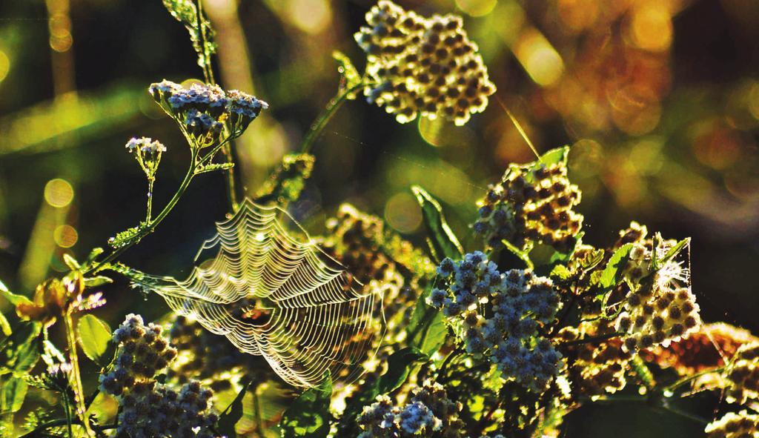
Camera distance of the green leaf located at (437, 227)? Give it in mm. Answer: About 524 mm.
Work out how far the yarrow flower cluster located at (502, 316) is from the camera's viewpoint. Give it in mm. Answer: Somewhere near 452 mm.
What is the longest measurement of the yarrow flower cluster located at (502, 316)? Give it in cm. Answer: It's 6.2 cm long.
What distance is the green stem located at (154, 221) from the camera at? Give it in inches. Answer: Estimated at 19.4 in.
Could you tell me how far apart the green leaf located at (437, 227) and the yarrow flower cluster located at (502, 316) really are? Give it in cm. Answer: Approximately 8.3 cm.
